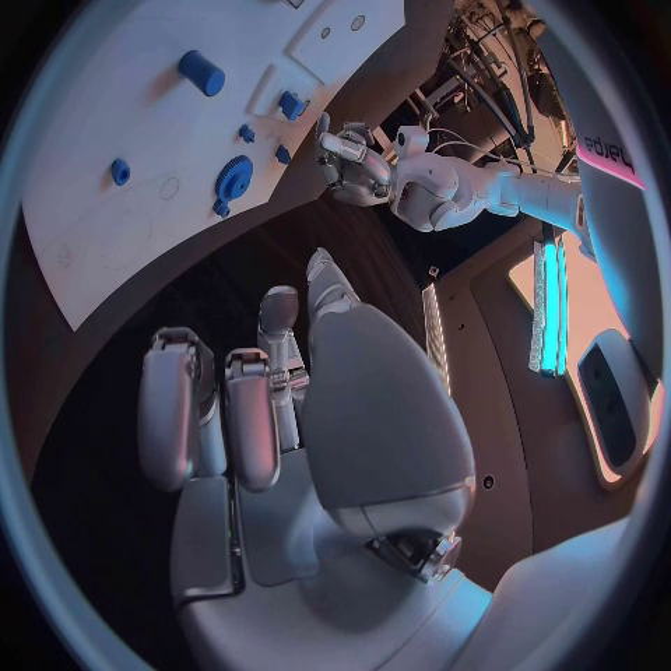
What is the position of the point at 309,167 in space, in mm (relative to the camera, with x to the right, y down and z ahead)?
(-54, -356, 420)

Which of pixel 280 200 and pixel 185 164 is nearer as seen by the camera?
pixel 185 164

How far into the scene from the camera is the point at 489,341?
58.44 inches

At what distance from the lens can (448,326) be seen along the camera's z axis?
205.4 centimetres

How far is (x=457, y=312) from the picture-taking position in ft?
6.66

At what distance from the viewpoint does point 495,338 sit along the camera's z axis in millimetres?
1446

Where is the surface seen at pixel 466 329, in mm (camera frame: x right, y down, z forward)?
(1543, -57, 1813)

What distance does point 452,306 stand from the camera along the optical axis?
2.15m

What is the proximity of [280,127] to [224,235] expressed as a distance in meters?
0.22

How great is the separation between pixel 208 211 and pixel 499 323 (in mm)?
2297

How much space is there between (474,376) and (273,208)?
190.7cm

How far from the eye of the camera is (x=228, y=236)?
0.36 m

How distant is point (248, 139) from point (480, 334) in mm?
2233

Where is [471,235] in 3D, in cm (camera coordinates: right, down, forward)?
(209.9, -118.8, 218.0)

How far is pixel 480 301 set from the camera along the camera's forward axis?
182.7cm

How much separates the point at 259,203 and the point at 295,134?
0.477 feet

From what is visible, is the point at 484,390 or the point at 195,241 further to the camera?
the point at 484,390

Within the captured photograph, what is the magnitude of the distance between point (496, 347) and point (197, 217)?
216.0cm

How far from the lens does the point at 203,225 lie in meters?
0.24

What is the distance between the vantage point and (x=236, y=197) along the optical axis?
22.9 cm

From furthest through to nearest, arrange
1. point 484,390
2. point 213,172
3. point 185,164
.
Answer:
1. point 484,390
2. point 213,172
3. point 185,164

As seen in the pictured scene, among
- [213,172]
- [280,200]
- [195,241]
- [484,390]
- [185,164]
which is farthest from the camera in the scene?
[484,390]
